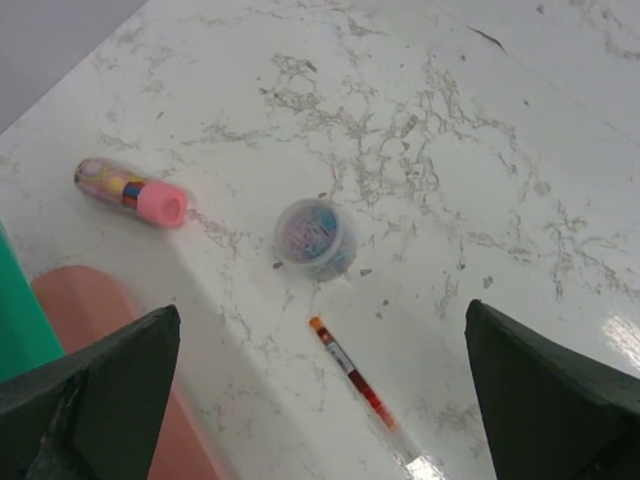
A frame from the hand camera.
From the lens, the round roll at [316, 238] is about 0.42 metres away.
In terms of distance to the camera, between the pink glue stick at [132, 190] and the desk at [523, 149] the larger belongs to the pink glue stick.
The distance from the red pen at [357, 385] to the desk at [523, 149] is 0.25 metres.
From the viewpoint of this photo, the red pen at [357, 385] is 0.41 metres away.
Of the two, point [358, 342] and point [107, 118], the farther is point [107, 118].
Of point [132, 208] and point [525, 259], the camera is farther from point [132, 208].
Relative to the camera, point [235, 380] sits at a depth of 0.45 metres.
